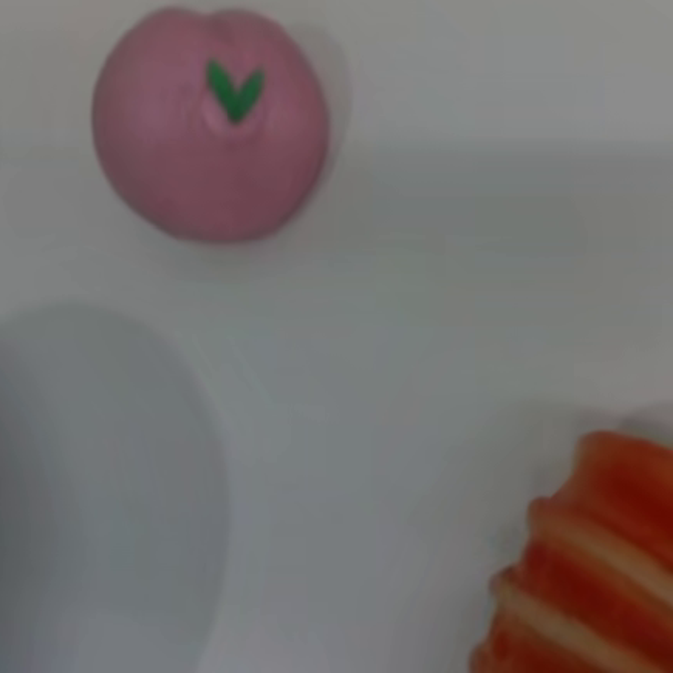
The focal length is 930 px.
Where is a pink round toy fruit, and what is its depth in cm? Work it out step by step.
Pixel: (209, 101)
Endpoints: (93, 125), (328, 125)
Size in the image = 328 - 93 = 235 px
Physical size ≈ 6.3 cm
Depth = focal length × physical size / size in the image = 930 × 6.3 / 235 = 24.9 cm
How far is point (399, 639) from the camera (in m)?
0.227
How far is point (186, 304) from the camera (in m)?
0.281
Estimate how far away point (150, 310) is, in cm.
28.6
